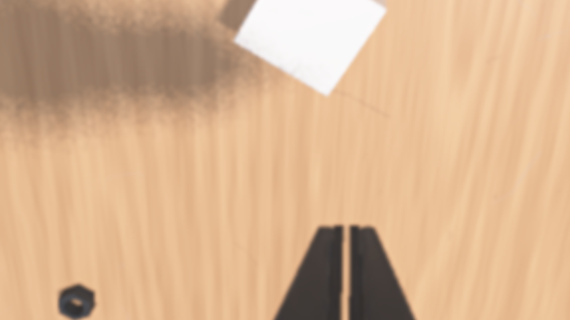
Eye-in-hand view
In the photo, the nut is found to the left of the gripper.
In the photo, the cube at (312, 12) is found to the left of the gripper.
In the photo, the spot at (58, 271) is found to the left of the gripper.
